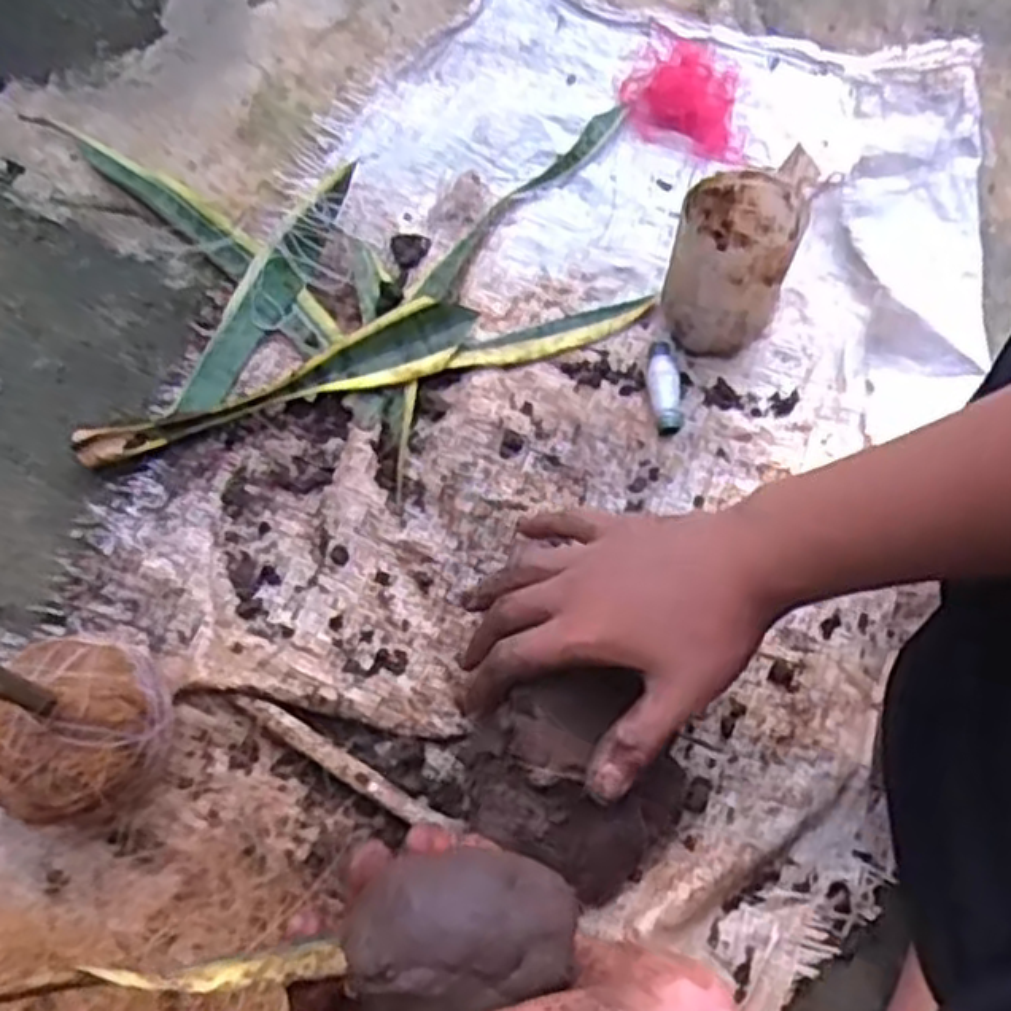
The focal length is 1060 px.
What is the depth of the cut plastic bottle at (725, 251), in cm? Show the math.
Endpoints: (762, 169), (692, 354)
Actual size ≈ 11.8 cm
Size in the image = √((762 − 692)² + (354 − 169)²) = 198 px
Distance from the camera = focal length × actual size ÷ size in the image = 1060 × 11.8 ÷ 198 = 63.2 cm
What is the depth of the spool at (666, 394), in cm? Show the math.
Endpoints: (654, 341), (673, 435)
Actual size ≈ 5.7 cm
Size in the image = √((673 − 654)² + (435 − 341)²) = 96 px
Distance from the camera = focal length × actual size ÷ size in the image = 1060 × 5.7 ÷ 96 = 62.9 cm
